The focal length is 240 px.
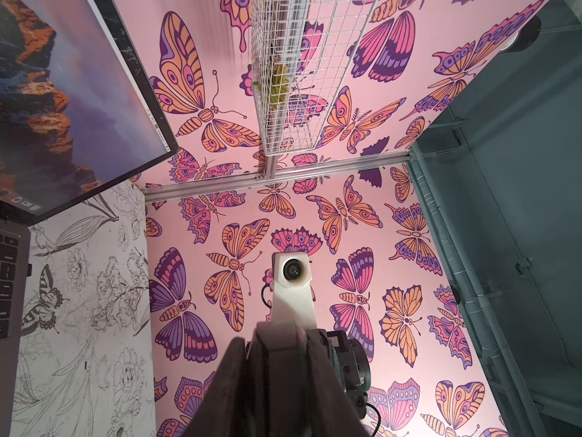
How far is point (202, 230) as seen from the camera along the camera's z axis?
2.502 ft

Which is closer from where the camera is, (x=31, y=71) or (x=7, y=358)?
(x=31, y=71)

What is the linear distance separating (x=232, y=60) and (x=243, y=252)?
49.4cm

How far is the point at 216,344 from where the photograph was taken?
680 mm

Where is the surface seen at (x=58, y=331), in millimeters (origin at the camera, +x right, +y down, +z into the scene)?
(-322, 147, 321)

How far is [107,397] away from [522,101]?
9.344 ft

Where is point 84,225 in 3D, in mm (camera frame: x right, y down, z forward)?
(-362, 11, 406)

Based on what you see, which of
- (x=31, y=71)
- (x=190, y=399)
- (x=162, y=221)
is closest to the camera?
(x=31, y=71)

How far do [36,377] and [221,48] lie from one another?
505 mm

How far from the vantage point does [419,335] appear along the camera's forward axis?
0.765 meters

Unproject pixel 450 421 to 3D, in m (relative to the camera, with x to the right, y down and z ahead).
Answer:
(0.437, 0.522, 0.712)

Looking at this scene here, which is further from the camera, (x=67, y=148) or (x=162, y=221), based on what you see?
(x=162, y=221)

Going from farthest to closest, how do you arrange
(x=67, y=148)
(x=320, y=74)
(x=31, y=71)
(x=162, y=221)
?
(x=162, y=221)
(x=320, y=74)
(x=67, y=148)
(x=31, y=71)

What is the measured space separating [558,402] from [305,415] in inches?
100.38

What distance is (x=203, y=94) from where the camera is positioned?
1.574ft

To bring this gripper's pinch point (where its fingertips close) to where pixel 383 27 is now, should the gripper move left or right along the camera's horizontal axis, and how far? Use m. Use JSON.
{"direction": "right", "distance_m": 0.174}

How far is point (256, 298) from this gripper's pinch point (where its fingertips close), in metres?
0.665

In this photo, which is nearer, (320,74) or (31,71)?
(31,71)

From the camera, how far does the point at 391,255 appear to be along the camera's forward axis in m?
0.826

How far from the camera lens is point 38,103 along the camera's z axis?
0.191 metres

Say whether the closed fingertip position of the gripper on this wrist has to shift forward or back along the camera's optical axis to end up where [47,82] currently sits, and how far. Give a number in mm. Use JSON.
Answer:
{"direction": "forward", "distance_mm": 88}

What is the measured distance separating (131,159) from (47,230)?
0.548ft

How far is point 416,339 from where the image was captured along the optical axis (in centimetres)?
76.1

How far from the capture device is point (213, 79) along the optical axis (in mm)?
458

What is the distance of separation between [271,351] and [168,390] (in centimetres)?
74.5

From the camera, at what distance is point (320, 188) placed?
0.861m

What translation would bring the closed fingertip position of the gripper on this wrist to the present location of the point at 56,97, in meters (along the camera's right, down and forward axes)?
(-0.195, -0.146, 0.100)
